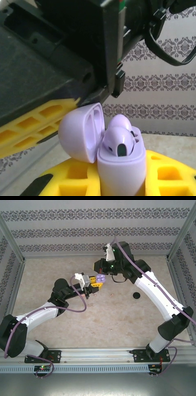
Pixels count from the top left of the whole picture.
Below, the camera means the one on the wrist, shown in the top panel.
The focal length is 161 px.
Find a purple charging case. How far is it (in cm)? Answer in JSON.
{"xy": [121, 173], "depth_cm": 5.9}
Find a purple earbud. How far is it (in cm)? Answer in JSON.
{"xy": [120, 141], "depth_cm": 6.1}
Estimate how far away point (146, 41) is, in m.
0.11
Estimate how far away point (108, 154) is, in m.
0.06
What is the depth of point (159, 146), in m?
0.60
